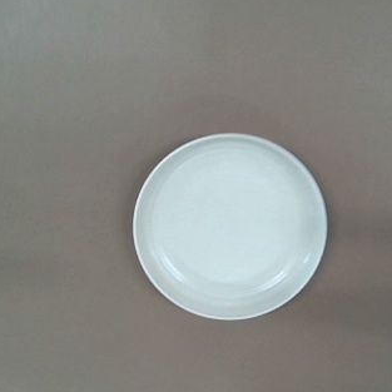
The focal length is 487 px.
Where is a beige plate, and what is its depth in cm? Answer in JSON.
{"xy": [228, 225], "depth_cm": 51.4}
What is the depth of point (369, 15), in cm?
46.4
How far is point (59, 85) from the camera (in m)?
0.48
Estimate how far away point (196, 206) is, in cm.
50.8
